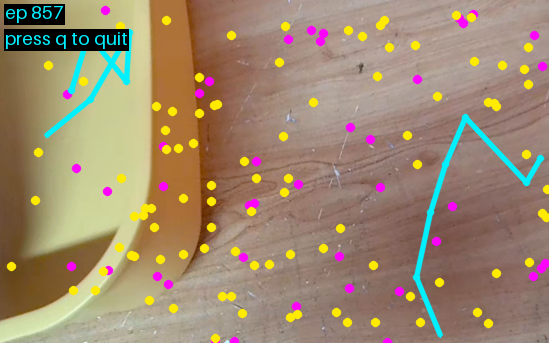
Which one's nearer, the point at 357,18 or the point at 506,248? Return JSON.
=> {"estimate": "point at 506,248"}
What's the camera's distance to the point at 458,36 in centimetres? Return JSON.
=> {"estimate_cm": 21.5}
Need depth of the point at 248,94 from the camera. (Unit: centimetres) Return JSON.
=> {"estimate_cm": 25.3}
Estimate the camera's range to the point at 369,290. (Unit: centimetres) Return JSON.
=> {"estimate_cm": 18.9}
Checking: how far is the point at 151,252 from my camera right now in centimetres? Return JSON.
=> {"estimate_cm": 17.7}
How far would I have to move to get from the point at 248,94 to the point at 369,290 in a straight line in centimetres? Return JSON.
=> {"estimate_cm": 12.9}
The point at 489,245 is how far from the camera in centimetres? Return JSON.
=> {"estimate_cm": 17.5}
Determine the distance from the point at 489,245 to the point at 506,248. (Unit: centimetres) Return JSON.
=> {"estimate_cm": 0.7}
